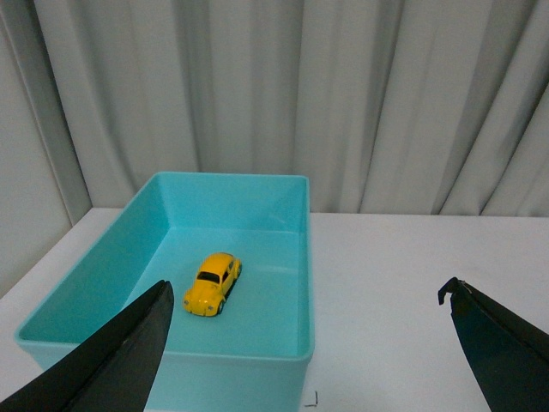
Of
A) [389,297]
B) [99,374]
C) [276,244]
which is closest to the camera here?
[99,374]

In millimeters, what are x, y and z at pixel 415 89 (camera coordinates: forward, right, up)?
(488, 203, 174)

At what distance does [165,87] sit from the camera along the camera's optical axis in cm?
50.5

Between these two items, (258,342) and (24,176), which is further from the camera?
(24,176)

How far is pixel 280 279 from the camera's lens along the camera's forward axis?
47.6 cm

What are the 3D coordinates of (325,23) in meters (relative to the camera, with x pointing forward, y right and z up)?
(0.447, 0.067, 0.246)

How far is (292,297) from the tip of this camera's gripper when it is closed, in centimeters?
35.6

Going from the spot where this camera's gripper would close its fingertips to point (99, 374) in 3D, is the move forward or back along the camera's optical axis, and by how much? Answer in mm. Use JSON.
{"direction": "back", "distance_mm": 36}

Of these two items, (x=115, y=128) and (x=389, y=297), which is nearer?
(x=389, y=297)

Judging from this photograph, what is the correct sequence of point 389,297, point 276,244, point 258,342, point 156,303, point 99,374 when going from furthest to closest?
1. point 276,244
2. point 389,297
3. point 258,342
4. point 156,303
5. point 99,374

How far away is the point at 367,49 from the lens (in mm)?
468

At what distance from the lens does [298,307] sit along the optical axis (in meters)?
0.430

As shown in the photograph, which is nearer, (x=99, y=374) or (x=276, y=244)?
(x=99, y=374)

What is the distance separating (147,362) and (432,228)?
23.40 inches

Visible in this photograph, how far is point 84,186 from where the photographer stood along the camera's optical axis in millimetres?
617

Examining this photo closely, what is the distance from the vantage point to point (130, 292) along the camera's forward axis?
0.446 metres

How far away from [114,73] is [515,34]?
0.572 m

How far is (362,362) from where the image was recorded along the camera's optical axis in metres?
0.372

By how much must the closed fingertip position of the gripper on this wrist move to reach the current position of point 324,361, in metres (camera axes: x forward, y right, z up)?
(0.270, 0.046, -0.143)

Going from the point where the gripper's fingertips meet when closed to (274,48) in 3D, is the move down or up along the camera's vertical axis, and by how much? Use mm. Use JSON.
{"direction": "up", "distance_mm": 250}

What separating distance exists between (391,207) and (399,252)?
4.44 inches

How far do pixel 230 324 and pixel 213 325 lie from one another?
0.067ft

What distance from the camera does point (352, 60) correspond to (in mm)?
476

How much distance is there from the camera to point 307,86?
19.53 inches

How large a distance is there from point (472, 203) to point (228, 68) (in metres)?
0.479

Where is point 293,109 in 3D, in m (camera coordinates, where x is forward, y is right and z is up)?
(0.530, 0.030, 0.157)

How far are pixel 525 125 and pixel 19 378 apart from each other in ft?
2.459
